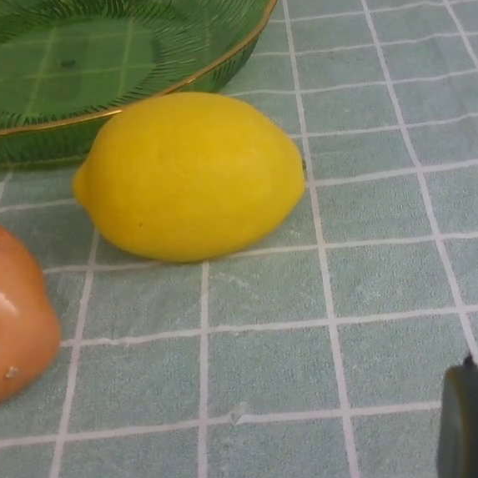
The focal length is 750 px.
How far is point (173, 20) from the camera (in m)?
0.468
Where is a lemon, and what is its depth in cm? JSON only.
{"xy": [192, 174], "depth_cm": 27.4}
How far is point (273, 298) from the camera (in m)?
0.293
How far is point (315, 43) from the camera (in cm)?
43.6
